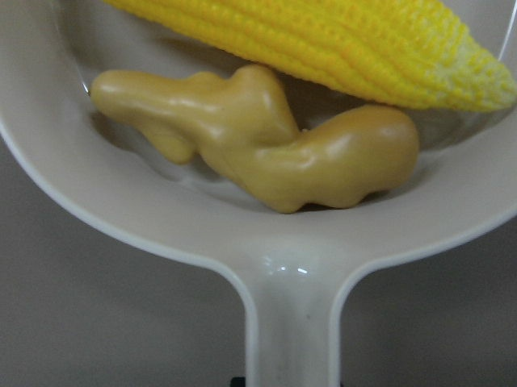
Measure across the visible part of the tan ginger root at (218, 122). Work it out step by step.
Physical size ≈ 13.2 cm
Opposite edges: (93, 82), (404, 182)
Apparent size = √((404 − 93)² + (182 − 82)²) = 327 px
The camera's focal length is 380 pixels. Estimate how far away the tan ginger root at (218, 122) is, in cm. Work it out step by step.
Distance from the camera = focal length × physical size ÷ apparent size = 380 × 13.2 ÷ 327 = 15.3 cm
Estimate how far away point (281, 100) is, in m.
0.15
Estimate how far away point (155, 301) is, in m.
0.21
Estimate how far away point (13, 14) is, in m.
0.15
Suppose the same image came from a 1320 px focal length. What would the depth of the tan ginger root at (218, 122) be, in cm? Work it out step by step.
Distance from the camera = focal length × physical size ÷ apparent size = 1320 × 13.2 ÷ 327 = 53.3 cm
